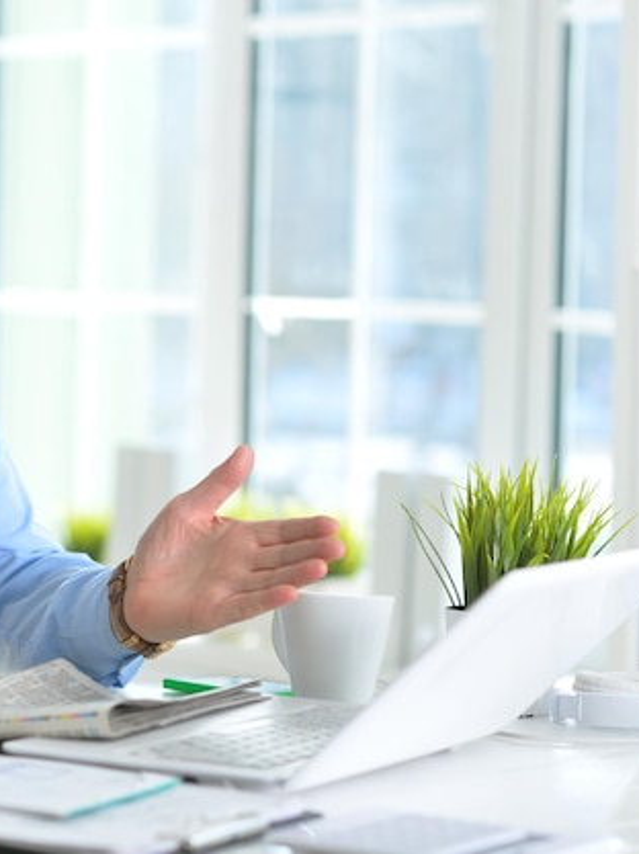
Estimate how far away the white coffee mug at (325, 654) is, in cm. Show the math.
Edges: (271, 641), (388, 641)
Real span across the line of sight ~ 8.5 cm
Apparent span = 388 - 271 = 117 px
Focal length ~ 3200 px
Depth = focal length * real span / apparent span = 3200 * 8.5 / 117 = 232.5 cm
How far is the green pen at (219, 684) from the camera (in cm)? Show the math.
Edges: (162, 686), (290, 686)
Real span across the line of sight ~ 9.5 cm
Apparent span = 290 - 162 = 128 px
Depth = focal length * real span / apparent span = 3200 * 9.5 / 128 = 237.5 cm
